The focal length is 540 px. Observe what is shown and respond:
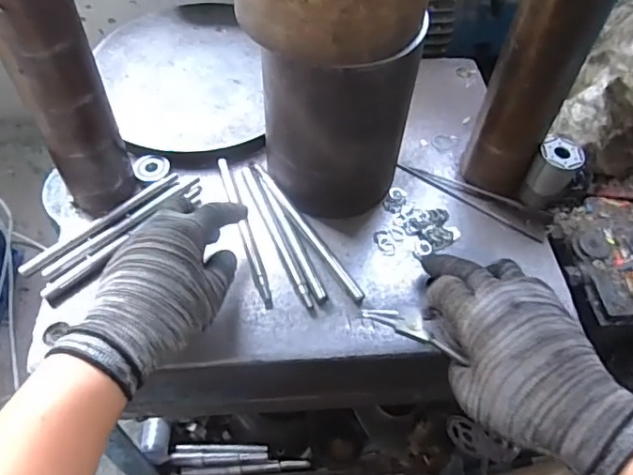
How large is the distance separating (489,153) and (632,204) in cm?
27.2

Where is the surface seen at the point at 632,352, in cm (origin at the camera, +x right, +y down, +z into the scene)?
(36.3, 13.0, 64.7)

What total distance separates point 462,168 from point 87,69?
371mm

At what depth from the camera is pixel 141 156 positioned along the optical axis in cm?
55.2

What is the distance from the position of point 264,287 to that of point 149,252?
118 mm

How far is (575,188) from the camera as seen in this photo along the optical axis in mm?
505

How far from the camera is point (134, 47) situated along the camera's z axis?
0.63m

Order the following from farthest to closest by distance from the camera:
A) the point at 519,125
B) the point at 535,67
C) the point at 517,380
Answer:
the point at 519,125 > the point at 535,67 > the point at 517,380

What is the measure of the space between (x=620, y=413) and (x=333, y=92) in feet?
0.91

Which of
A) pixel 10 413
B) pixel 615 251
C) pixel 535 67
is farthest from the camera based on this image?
pixel 615 251

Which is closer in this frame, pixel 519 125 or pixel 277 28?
pixel 277 28

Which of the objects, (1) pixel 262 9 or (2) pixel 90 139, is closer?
(1) pixel 262 9

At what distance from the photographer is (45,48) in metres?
0.37

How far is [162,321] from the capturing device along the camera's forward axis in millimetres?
363

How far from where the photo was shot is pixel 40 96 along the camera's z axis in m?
0.41

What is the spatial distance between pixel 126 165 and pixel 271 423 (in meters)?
0.42

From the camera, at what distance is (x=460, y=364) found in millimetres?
420

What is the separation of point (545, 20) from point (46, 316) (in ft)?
1.53

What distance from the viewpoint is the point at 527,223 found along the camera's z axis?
528mm

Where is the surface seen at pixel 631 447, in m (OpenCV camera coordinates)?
(0.184, 0.122, 0.335)

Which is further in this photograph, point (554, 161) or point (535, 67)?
point (554, 161)

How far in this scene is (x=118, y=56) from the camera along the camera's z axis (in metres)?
0.62

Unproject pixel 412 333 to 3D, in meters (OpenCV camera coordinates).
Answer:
(0.072, 0.071, 0.417)
